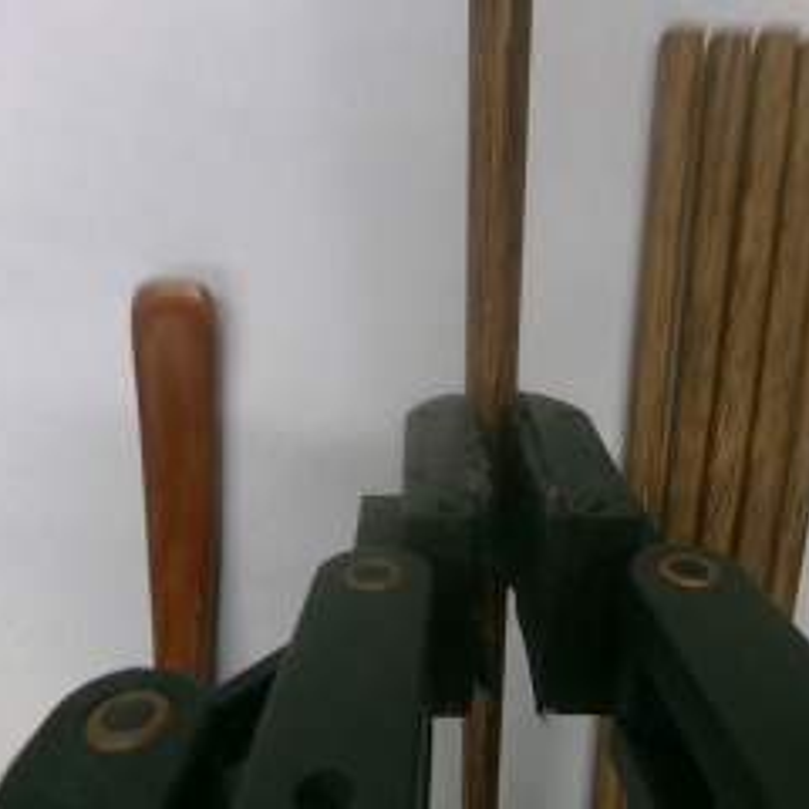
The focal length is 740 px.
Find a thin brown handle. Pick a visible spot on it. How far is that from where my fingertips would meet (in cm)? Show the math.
Where the fingertips would meet: pixel (482, 449), depth ≈ 11.2 cm
Thin brown handle: pixel (173, 311), depth ≈ 13.4 cm
Forward = object depth - fingertip depth = 13.4 - 11.2 = 2.2 cm
Right of the fingertips ≈ -5.5 cm
Down from the fingertips ≈ -2.4 cm
Total distance = √(forward² + right² + down²) = √(2.2² + (-5.5)² + (-2.4)²) = 6.4 cm
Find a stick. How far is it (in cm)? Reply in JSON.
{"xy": [500, 227], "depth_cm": 8.7}
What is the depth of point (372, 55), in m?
0.14
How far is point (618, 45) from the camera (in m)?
0.14
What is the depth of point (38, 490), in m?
0.14
